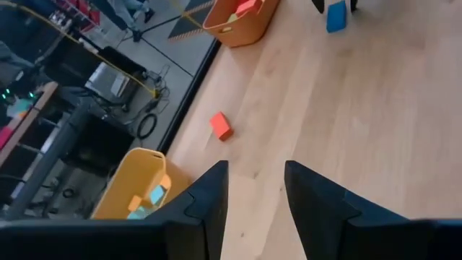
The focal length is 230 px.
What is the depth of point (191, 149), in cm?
49.4
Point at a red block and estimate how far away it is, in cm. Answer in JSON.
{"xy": [224, 131], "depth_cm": 44.1}
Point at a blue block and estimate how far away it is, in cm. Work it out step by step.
Position in the image: (339, 13)
Endpoints: (327, 16), (346, 16)
Span in the image = 346 - 327 = 19 px
Real span: about 3.3 cm
Distance from the camera = focal length * real span / span in the image = 230 * 3.3 / 19 = 39.9 cm
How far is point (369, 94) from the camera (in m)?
0.33
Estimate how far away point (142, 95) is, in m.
2.90
